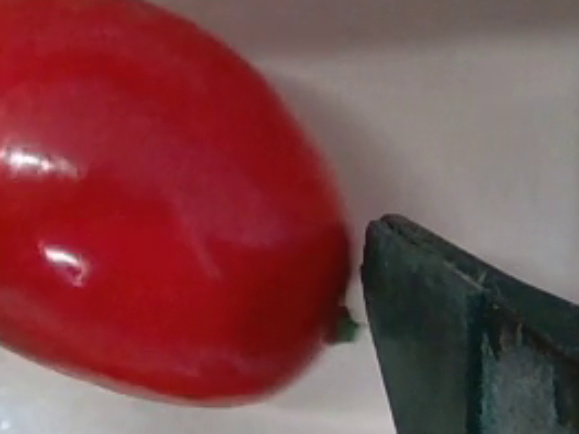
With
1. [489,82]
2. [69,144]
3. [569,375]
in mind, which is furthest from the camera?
[489,82]

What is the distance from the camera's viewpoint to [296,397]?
197 millimetres

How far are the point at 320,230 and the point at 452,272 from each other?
30 mm

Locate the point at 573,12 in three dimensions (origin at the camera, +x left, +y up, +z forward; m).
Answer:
(-0.055, 0.041, 0.179)

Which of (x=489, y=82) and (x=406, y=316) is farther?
(x=489, y=82)

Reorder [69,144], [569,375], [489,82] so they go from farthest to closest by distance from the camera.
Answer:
[489,82] → [69,144] → [569,375]

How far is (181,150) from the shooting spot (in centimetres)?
12.8

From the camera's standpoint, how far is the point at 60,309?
129 millimetres

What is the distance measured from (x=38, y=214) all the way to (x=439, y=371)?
59 mm

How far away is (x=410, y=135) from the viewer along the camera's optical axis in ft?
0.606

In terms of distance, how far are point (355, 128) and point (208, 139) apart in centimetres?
6.1

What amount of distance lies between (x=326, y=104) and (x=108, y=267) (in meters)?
0.075

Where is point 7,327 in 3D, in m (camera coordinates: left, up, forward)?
(0.045, -0.018, 0.135)

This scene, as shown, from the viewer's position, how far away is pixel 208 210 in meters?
0.128

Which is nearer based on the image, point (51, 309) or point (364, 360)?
point (51, 309)

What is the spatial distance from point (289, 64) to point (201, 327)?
73 millimetres

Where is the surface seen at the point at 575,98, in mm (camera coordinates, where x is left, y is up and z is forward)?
(-56, 24, 182)

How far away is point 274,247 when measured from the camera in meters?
0.133

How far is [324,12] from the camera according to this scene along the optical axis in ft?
0.593

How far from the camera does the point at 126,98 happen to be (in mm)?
127

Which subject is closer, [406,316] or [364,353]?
[406,316]

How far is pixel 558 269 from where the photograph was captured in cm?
18.9
